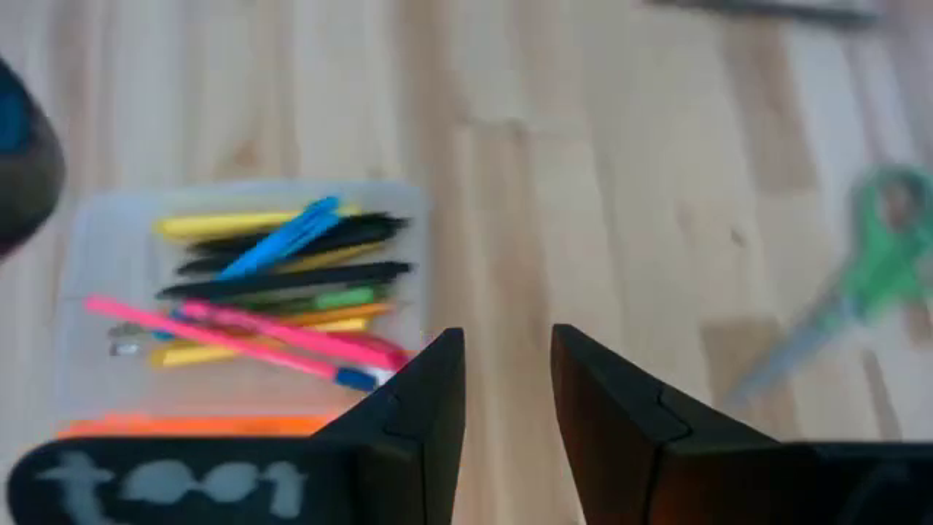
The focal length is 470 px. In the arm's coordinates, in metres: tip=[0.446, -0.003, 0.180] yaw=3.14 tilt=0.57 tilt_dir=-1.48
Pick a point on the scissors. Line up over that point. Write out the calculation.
Scissors: pixel (879, 282)
Going straight down, the gripper lands at: (506, 365)
Error right in the image ≈ 0.219 m
Error up in the image ≈ 0.045 m
Image right, in the arm's axes = (cos(yaw), sin(yaw)) = (cos(3.14), sin(3.14)) = (-1.000, 0.002)
Image up, in the arm's axes = (-sin(yaw), cos(yaw)) = (-0.002, -1.000)
Move = error right × image right + error up × image up = 0.219 × (-1.000, 0.002) + 0.045 × (-0.002, -1.000) = (-0.219, -0.045) m
New position = tip + move = (0.446, -0.003) + (-0.219, -0.045) = (0.227, -0.048) m
Length of the move = √((-0.219)² + (-0.045)²) = 0.224 m
Already lined up (within 0.02 m)? 0.224 ≥ 0.02, so no
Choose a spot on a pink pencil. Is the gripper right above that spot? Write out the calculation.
Pink pencil: pixel (352, 378)
Going straight down, the gripper lands at: (506, 365)
Error right in the image ≈ -0.091 m
Error up in the image ≈ -0.007 m
Image right, in the arm's axes = (cos(yaw), sin(yaw)) = (cos(3.14), sin(3.14)) = (-1.000, 0.002)
Image up, in the arm's axes = (-sin(yaw), cos(yaw)) = (-0.002, -1.000)
Move = error right × image right + error up × image up = -0.091 × (-1.000, 0.002) + (-0.007) × (-0.002, -1.000) = (0.091, 0.007) m
New position = tip + move = (0.446, -0.003) + (0.091, 0.007) = (0.537, 0.004) m
Length of the move = √(0.091² + 0.007²) = 0.091 m
Lined up (within 0.02 m)? 0.091 ≥ 0.02, so no
